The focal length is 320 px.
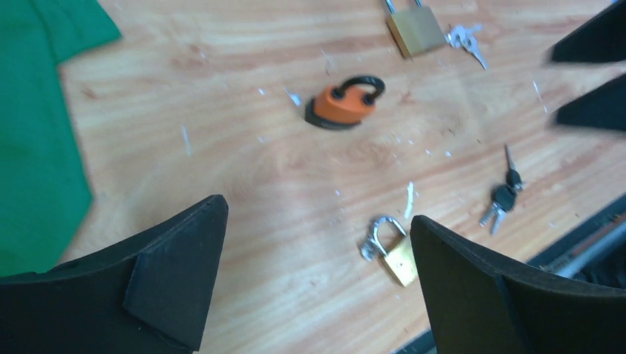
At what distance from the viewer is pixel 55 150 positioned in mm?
188

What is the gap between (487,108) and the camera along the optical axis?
0.358m

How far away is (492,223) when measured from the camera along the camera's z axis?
0.329 meters

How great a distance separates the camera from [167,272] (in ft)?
0.302

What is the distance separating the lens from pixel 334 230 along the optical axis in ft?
0.848

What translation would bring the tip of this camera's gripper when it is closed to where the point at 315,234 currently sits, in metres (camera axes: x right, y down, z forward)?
(-0.002, 0.025, 0.102)

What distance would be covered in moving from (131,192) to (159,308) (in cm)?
14.7

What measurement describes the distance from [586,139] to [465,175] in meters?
0.240

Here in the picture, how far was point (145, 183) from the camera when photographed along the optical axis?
0.212 m

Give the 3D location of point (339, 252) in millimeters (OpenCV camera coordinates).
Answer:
(17, 58, 257)

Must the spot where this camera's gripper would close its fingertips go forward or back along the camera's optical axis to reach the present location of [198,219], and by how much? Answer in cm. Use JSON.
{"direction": "back", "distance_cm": 2.8}

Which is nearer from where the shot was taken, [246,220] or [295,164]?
[246,220]

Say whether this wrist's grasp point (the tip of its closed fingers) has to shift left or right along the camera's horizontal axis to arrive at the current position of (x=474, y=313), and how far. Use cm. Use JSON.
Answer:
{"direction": "right", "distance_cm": 4.4}

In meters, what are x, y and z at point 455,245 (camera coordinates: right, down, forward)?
(0.044, 0.021, 0.103)

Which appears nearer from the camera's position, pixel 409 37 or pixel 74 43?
pixel 74 43

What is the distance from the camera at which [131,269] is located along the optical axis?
0.258ft

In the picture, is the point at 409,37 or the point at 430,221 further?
the point at 409,37

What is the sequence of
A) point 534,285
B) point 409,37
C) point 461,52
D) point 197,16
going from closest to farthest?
point 534,285 < point 197,16 < point 409,37 < point 461,52

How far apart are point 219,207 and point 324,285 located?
0.445 ft

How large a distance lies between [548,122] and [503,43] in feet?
0.379

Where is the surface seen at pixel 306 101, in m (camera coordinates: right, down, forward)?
(-0.010, -0.067, 0.269)

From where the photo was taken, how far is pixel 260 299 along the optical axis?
22.7 centimetres

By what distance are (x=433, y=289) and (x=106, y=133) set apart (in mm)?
215

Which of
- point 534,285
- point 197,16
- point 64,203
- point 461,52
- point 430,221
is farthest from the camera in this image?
point 461,52

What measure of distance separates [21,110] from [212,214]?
15.0 cm

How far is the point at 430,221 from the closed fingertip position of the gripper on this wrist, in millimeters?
50

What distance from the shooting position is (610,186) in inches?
16.94
